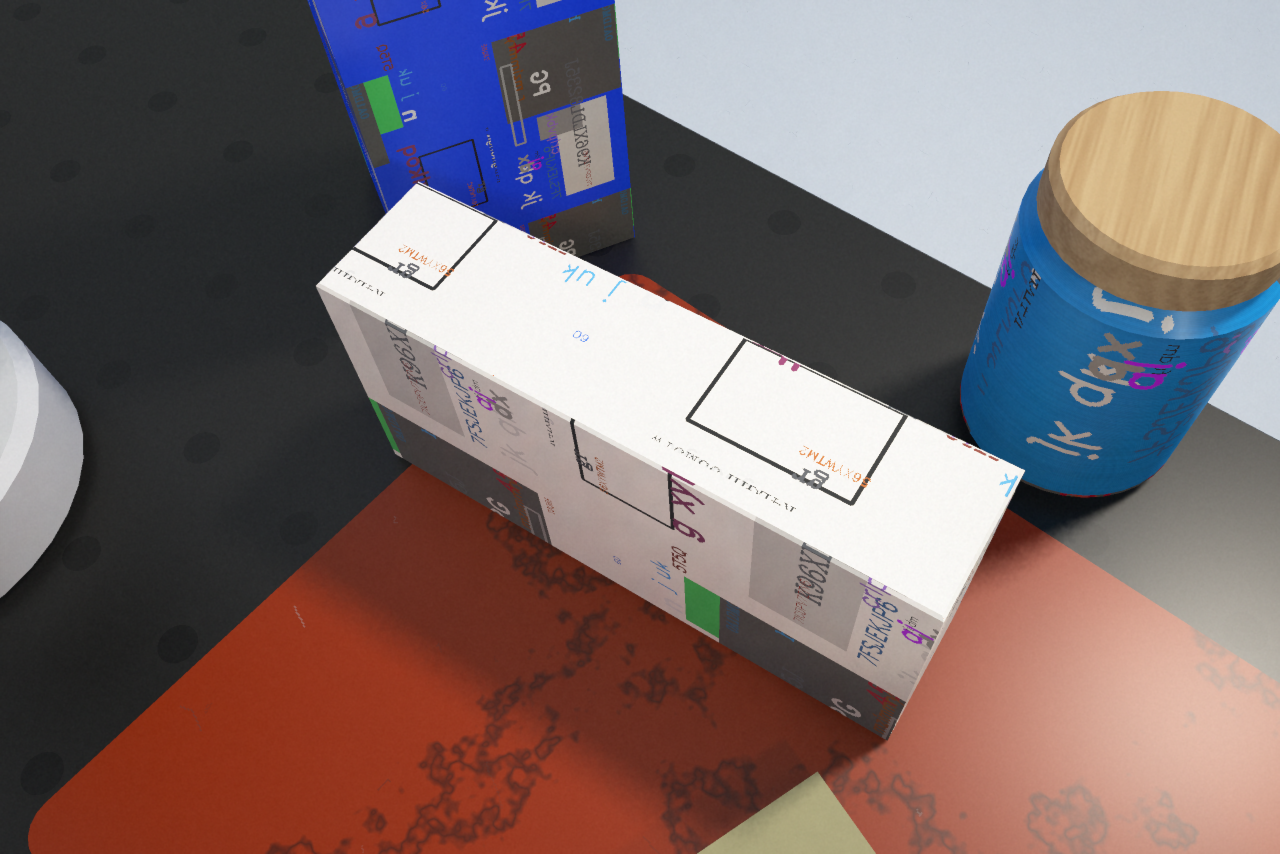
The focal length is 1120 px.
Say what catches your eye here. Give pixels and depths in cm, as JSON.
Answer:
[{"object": "box", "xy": [670, 451], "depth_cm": 24.2}]

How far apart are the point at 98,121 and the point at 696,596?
310 mm

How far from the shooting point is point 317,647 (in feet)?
1.02

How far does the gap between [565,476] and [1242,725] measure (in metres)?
0.18

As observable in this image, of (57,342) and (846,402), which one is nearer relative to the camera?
(846,402)

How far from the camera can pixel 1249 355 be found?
1160 mm

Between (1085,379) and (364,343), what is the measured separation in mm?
180

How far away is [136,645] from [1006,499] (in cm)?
23.8

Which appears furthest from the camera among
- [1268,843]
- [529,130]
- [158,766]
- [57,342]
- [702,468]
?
[57,342]

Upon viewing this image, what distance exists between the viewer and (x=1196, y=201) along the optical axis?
0.25 m

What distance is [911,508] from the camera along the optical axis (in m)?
0.23

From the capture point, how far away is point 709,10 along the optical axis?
1491 millimetres

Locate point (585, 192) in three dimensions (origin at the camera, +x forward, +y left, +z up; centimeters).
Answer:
(35.7, 1.7, 7.5)

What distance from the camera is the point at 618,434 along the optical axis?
0.805 feet

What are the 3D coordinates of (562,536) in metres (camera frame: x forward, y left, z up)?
(0.312, 0.022, -0.031)

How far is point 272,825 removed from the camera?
287mm

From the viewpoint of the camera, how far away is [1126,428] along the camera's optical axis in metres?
0.28

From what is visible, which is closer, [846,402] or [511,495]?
[846,402]
